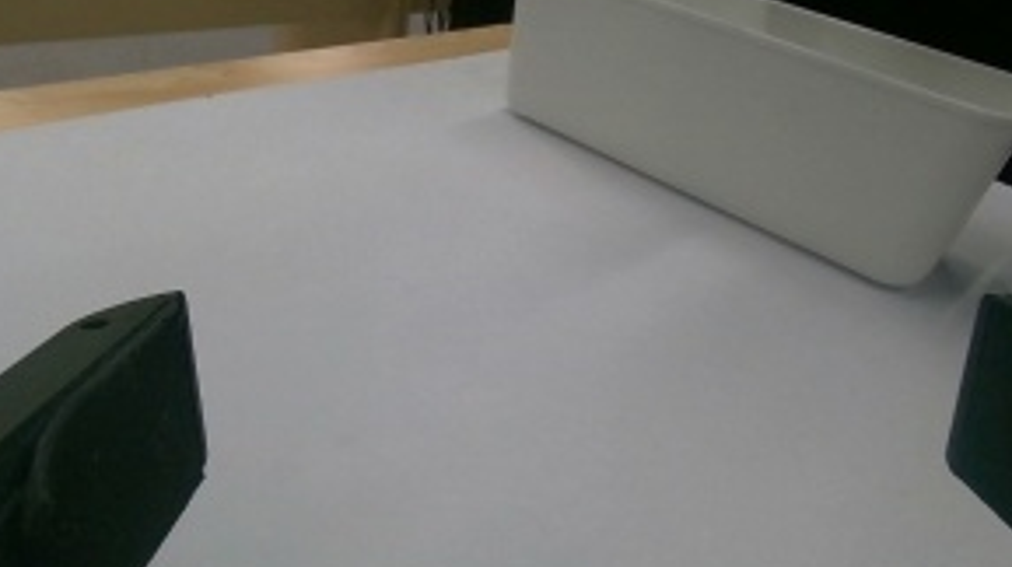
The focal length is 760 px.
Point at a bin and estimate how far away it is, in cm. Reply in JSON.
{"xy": [782, 152], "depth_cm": 37.4}
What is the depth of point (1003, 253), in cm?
42.7
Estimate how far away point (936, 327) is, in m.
0.351
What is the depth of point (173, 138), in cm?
38.3
